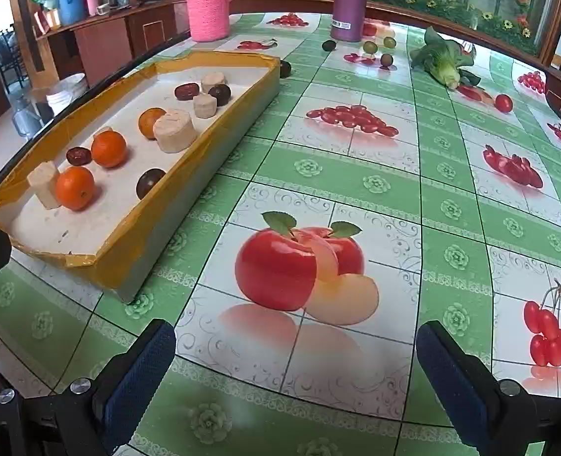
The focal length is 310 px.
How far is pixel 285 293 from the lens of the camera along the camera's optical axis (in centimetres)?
17.6

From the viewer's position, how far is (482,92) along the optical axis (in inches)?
15.79

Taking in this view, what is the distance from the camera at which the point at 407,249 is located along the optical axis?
196 millimetres

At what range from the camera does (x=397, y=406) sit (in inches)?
5.23

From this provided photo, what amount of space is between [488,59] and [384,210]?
1.859 feet

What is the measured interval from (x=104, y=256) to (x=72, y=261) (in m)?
0.020

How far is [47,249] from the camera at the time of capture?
0.620ft

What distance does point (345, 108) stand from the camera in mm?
312

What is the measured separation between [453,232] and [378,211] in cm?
6.2

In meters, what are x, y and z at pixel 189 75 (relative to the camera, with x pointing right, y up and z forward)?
(-0.120, 0.198, 0.348)

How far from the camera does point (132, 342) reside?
154mm

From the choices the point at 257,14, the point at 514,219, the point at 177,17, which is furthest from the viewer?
the point at 177,17

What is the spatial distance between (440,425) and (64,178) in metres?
0.306

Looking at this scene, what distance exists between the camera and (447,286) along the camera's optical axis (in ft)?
0.581

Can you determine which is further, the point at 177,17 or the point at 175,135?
the point at 177,17

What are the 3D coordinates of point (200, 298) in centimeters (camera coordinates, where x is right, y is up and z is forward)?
(-4.7, -4.2, 17.4)

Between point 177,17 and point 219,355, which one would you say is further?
point 177,17

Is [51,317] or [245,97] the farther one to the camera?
[245,97]

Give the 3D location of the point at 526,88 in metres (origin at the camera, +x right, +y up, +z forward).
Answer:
(0.528, 0.309, 0.447)

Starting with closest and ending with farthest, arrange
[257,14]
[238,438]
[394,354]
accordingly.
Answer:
[238,438] → [394,354] → [257,14]

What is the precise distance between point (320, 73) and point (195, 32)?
28.5 centimetres

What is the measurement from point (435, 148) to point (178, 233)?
25.3 cm

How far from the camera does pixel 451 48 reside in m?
0.370
